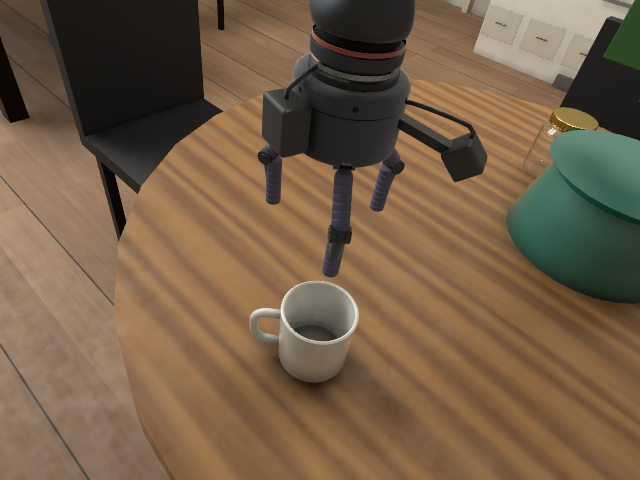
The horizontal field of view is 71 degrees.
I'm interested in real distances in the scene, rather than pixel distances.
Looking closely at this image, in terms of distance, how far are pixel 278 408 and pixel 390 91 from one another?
1.246 feet

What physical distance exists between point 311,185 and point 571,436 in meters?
0.55

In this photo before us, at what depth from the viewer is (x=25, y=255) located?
161.8cm

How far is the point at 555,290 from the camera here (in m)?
0.71

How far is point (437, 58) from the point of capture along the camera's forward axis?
11.379 ft

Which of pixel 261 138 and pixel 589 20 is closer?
pixel 261 138

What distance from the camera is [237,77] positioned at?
9.292 ft

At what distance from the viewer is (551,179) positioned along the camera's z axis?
0.73m

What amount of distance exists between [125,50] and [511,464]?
138.6 cm

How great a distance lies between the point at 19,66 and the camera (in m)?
2.60

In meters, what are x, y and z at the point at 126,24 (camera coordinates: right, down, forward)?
(-0.550, -0.612, 1.273)

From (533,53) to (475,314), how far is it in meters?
3.38

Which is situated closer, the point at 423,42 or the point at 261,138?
the point at 261,138

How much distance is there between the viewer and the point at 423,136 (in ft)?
1.02

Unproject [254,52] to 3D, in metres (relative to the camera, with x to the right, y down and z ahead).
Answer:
(-0.459, -1.314, 3.140)

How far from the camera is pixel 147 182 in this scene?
30.70 inches

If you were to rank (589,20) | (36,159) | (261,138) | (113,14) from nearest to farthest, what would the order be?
(261,138) → (113,14) → (36,159) → (589,20)

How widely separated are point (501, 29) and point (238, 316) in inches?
142.76

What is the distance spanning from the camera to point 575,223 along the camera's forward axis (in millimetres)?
684

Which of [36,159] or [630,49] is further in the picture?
[36,159]

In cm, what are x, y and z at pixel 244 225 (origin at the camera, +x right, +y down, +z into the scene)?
(-12.3, -2.4, 73.1)

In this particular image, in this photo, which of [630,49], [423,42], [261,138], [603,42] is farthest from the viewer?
[423,42]

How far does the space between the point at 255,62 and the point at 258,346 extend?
9.229 ft
